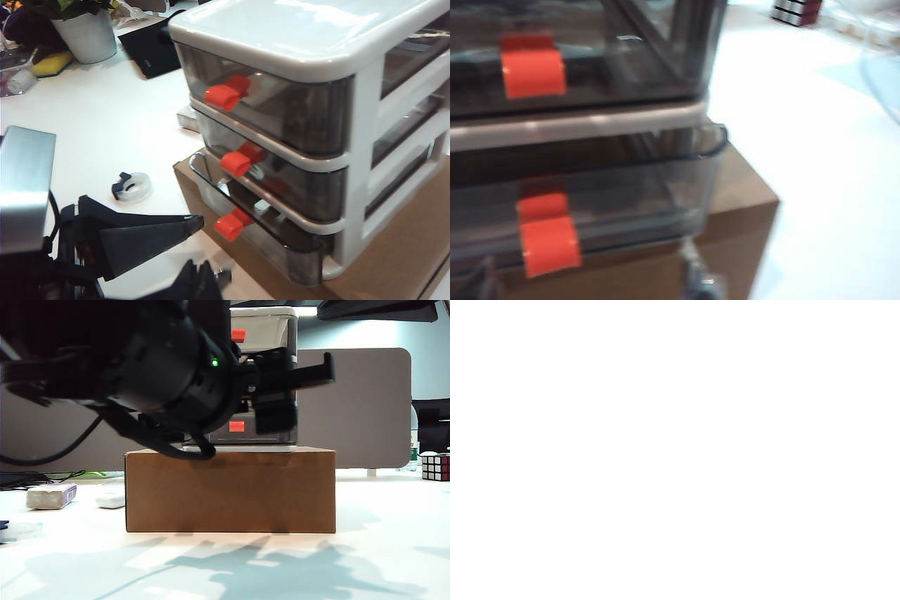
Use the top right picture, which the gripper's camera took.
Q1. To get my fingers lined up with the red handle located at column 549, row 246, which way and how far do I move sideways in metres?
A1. left by 0.017

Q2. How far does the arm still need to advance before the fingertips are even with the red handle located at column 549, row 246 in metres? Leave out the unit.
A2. 0.029

